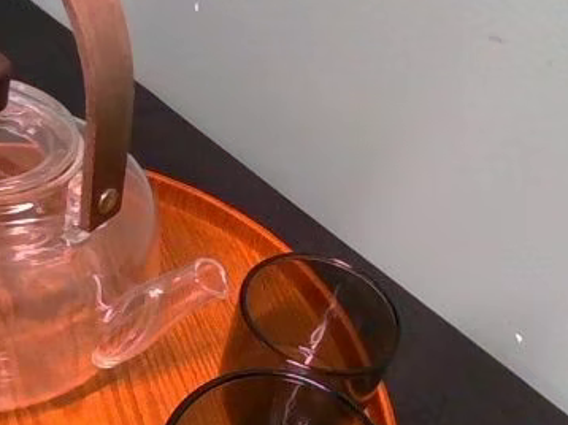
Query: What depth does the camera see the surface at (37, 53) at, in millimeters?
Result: 522
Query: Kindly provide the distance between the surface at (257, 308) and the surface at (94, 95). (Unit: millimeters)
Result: 117
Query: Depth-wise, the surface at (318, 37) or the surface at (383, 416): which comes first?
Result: surface at (383, 416)
